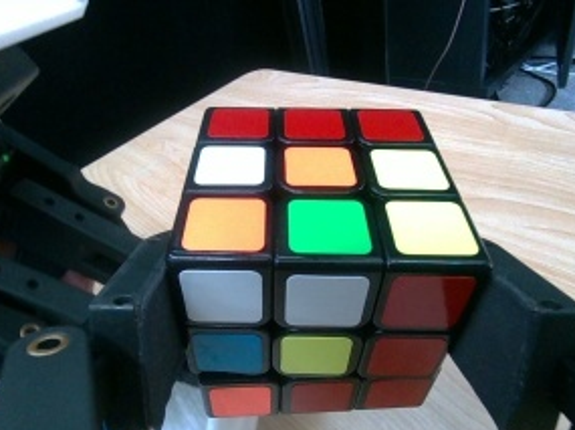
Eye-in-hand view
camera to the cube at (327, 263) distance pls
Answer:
about 7.3 centimeters
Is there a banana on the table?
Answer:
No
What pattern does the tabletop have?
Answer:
Light wood grain
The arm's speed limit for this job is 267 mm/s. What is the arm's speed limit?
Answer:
The arm's speed limit is 267 mm/s.
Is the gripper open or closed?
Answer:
The gripper is partly open, with its jaws on either side of the puzzle cube.
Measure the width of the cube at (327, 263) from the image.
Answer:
about 5.5 centimeters
